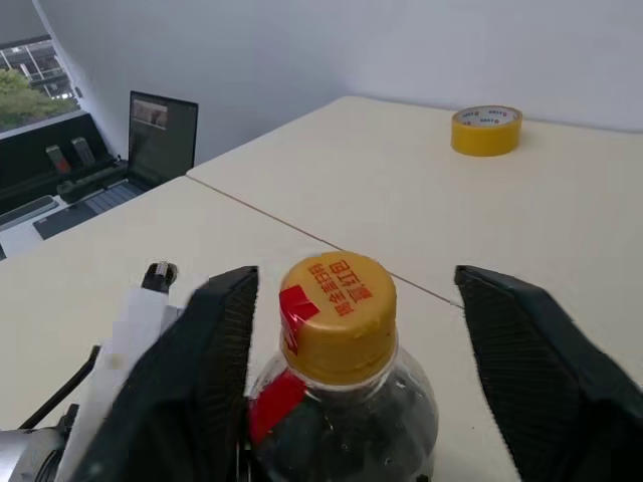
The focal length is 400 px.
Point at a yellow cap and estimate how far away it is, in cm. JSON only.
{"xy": [338, 295], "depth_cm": 8.9}
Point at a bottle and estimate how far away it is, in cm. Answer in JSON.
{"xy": [345, 409], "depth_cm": 9.9}
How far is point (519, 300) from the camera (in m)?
0.074
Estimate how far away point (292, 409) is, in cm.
10.2
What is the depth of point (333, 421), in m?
0.100
